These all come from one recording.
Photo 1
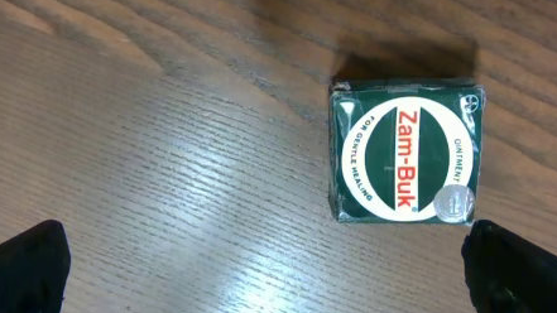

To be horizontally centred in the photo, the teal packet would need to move left.
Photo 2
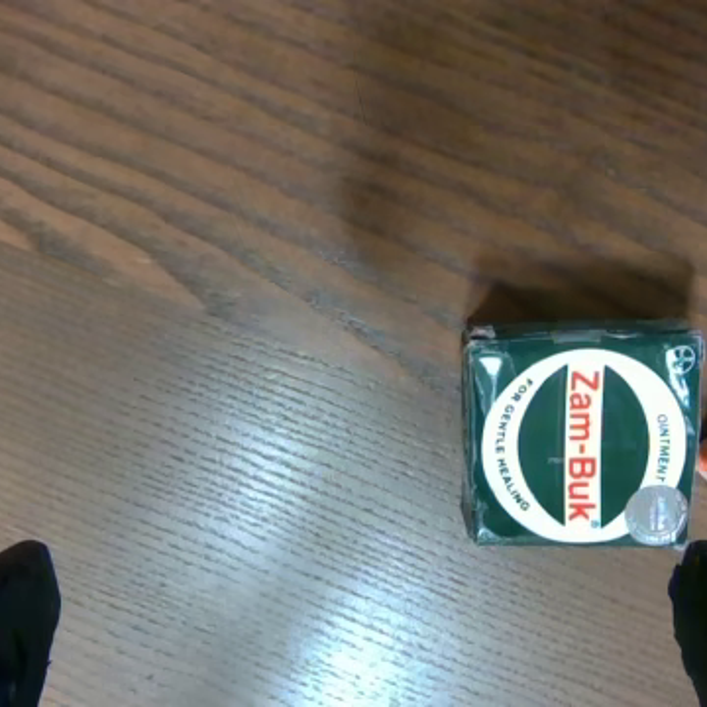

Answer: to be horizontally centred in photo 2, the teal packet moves left.
